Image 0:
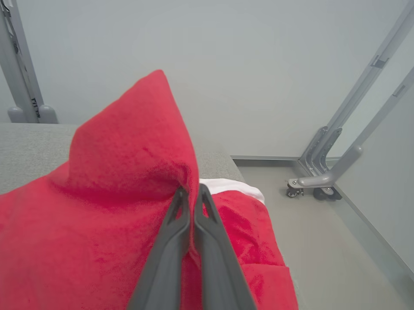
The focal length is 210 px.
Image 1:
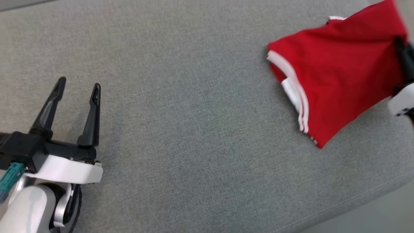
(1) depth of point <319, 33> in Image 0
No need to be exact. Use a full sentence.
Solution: The photo places point <319, 33> in Image 0 at a depth of 0.58 metres.
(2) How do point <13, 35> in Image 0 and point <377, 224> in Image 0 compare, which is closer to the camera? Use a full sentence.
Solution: Comparing point <13, 35> in Image 0 with point <377, 224> in Image 0, the nearer to the camera is point <13, 35> in Image 0.
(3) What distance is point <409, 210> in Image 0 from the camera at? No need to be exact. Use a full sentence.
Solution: In camera coordinates, point <409, 210> in Image 0 has a depth of 0.54 metres.
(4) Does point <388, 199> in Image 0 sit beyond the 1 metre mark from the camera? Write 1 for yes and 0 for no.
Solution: 0
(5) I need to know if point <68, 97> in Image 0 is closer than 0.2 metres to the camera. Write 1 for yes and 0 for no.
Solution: 0
